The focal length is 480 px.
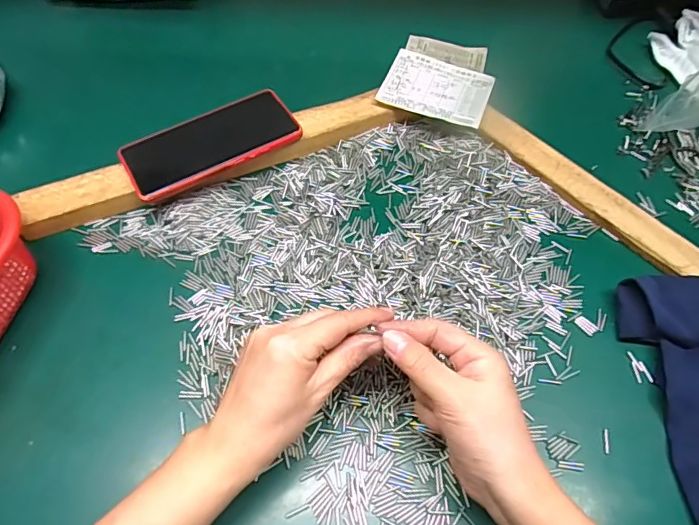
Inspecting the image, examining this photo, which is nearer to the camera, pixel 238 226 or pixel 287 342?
pixel 287 342

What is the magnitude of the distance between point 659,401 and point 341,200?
12.21 inches

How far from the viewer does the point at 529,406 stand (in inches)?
14.64

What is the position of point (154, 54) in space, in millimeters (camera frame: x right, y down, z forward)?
(-234, -249, 580)

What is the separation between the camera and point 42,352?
391 millimetres

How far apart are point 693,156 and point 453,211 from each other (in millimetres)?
266

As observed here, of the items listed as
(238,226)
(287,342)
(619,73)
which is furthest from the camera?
(619,73)

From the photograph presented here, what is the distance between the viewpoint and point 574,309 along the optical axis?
0.412 meters

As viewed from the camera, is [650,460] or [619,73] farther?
[619,73]

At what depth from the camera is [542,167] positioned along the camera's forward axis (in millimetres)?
476

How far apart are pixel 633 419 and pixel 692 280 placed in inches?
5.10

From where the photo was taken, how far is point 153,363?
0.386 meters

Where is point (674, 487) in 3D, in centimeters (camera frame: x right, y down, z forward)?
(22.9, 15.8, 34.0)

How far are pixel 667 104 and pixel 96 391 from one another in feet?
1.958

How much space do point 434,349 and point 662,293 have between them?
0.215 metres

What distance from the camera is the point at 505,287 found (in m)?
0.419

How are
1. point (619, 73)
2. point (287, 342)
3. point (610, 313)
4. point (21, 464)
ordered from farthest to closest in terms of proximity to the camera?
point (619, 73), point (610, 313), point (21, 464), point (287, 342)

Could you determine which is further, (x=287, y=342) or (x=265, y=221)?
(x=265, y=221)

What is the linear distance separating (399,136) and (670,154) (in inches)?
11.00

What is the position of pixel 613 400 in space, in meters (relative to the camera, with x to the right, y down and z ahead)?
(0.204, 0.107, 0.373)

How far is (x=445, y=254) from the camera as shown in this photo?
43.1 centimetres

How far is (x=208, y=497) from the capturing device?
27.9 centimetres

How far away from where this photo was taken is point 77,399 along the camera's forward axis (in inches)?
14.66
